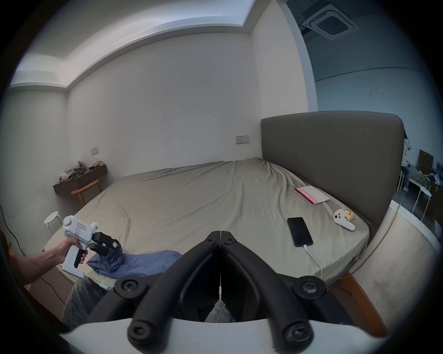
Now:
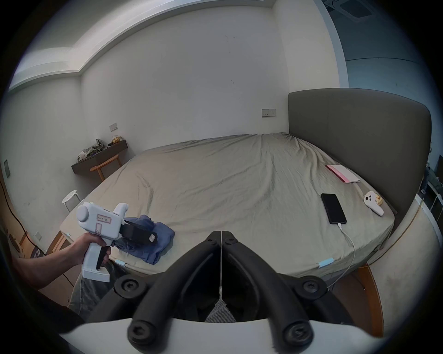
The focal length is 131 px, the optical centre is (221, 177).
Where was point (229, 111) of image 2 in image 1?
[204, 140]
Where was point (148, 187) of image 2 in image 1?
[125, 216]
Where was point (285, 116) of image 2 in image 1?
[258, 141]
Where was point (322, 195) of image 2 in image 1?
[288, 219]
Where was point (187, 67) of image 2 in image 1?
[166, 95]
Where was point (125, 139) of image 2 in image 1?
[105, 164]
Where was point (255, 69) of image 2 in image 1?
[230, 98]
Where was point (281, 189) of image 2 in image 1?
[248, 217]
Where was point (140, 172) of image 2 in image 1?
[119, 200]
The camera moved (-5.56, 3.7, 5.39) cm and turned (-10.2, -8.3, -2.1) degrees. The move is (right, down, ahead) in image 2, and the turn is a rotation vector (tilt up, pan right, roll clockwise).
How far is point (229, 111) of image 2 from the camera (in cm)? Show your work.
In image 1: (204, 140)
Lens distortion: too large to triangulate
Depth ≈ 137.9 cm
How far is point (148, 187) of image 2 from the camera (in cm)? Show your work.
In image 1: (125, 216)
Lens distortion: too large to triangulate
Depth ≈ 70.7 cm
